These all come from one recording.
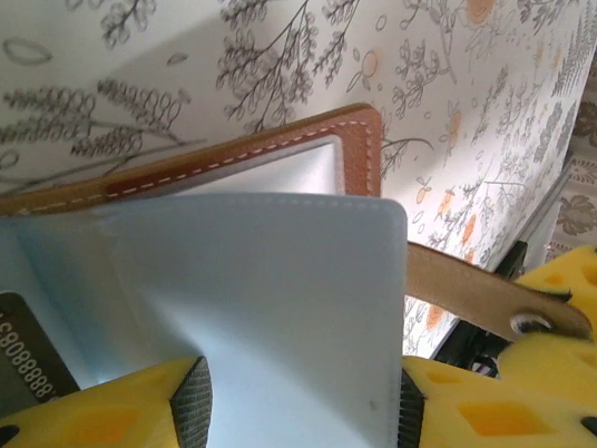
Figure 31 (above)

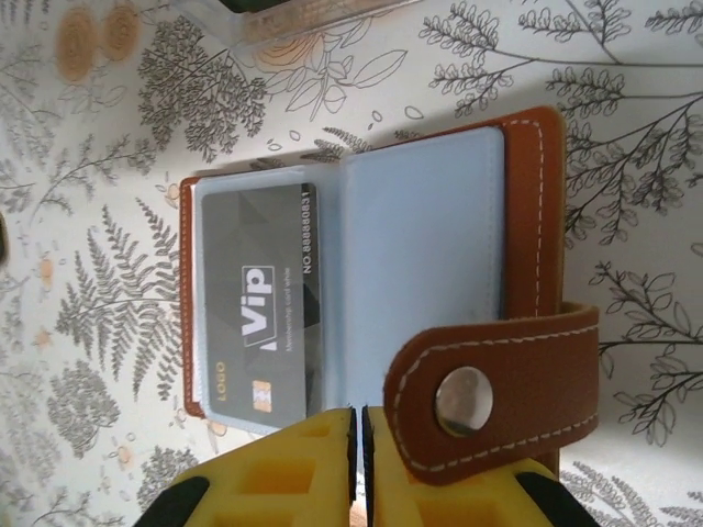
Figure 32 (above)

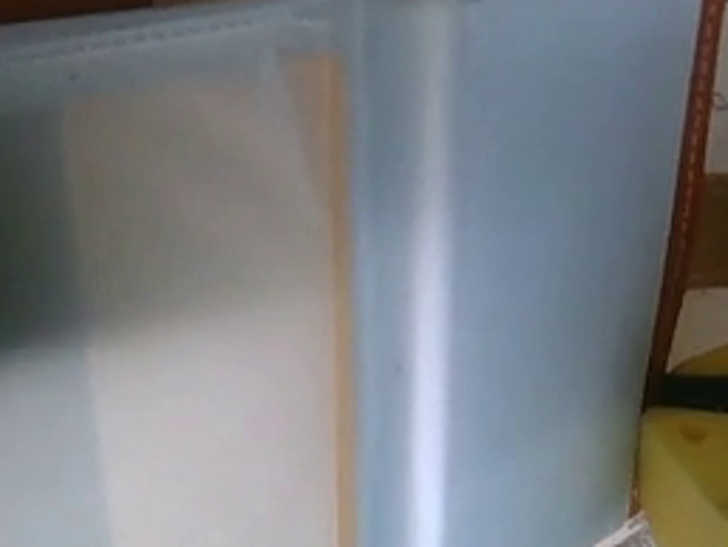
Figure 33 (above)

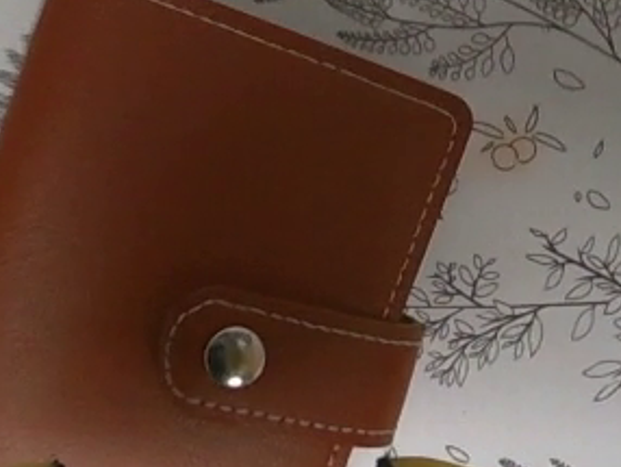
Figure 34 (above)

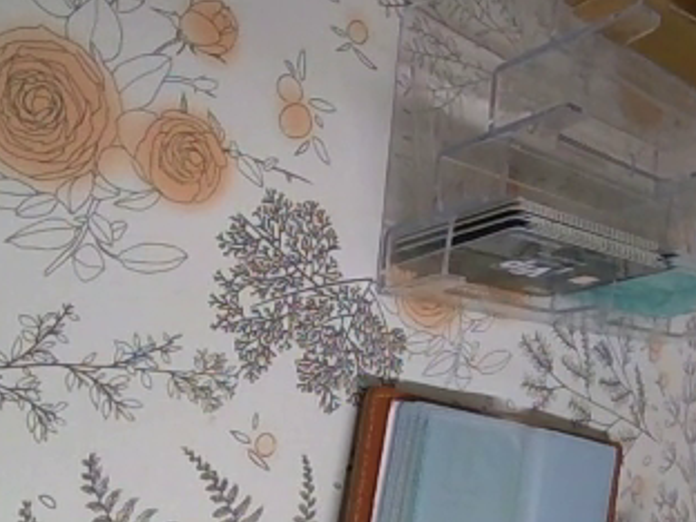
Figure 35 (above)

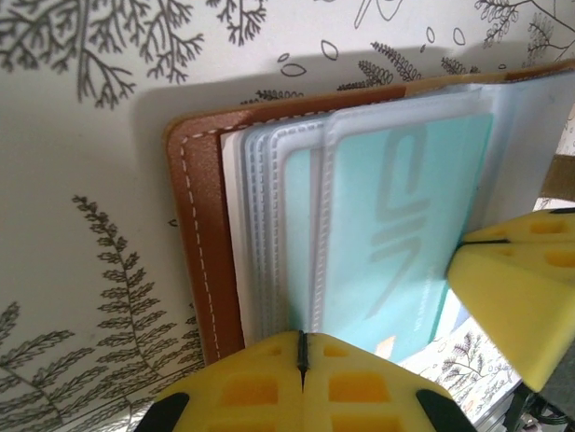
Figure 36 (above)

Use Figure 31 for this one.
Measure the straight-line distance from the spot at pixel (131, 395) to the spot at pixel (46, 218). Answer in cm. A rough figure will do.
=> 3
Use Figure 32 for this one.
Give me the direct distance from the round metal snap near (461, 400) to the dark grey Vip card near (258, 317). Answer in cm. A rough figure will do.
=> 11
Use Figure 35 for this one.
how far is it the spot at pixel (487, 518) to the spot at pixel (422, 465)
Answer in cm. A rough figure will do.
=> 4
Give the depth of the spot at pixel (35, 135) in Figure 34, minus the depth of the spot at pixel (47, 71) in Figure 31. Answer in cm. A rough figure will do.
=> 6
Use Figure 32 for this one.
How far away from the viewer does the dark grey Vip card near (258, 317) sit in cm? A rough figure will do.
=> 16
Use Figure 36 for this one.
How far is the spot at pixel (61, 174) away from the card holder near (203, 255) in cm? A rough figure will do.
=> 3
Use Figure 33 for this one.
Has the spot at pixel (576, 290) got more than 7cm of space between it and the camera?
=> Yes.
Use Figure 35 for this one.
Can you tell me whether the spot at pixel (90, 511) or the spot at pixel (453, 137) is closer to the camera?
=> spot at pixel (90, 511)
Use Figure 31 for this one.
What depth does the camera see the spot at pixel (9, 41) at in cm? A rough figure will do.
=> 7
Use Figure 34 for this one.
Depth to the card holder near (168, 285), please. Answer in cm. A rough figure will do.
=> 14
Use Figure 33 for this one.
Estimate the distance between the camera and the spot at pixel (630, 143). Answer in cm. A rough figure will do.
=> 16
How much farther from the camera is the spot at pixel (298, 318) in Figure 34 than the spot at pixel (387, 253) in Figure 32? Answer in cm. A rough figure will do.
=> 2
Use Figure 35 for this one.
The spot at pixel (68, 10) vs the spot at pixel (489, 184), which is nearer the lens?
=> spot at pixel (68, 10)
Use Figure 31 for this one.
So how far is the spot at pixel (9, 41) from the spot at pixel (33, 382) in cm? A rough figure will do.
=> 6
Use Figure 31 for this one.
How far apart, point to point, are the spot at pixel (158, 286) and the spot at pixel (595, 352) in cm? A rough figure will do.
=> 10
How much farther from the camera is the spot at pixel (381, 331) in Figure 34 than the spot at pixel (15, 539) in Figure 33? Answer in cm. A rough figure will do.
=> 3
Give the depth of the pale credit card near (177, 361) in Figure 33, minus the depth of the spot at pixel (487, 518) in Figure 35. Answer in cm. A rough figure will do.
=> -20
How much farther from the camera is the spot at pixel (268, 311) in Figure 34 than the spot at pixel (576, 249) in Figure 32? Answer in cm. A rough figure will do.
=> 2
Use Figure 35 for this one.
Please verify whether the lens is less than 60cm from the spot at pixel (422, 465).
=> Yes.
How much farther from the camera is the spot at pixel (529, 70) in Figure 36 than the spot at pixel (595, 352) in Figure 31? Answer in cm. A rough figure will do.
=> 2
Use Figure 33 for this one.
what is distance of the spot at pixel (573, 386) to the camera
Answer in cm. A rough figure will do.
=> 17
